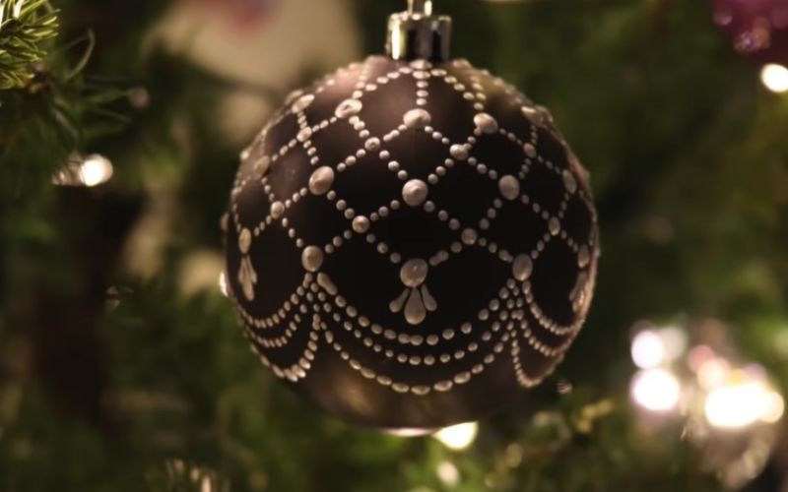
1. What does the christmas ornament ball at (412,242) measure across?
About 8.0 cm.
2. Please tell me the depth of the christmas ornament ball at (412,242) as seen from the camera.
About 32.8 cm.
